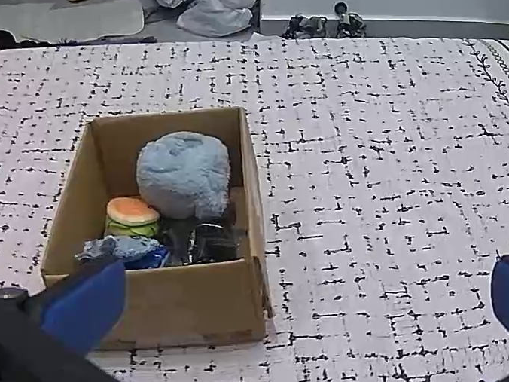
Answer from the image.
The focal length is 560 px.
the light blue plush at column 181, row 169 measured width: 0.082 meters
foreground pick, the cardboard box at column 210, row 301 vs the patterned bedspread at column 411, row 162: the cardboard box
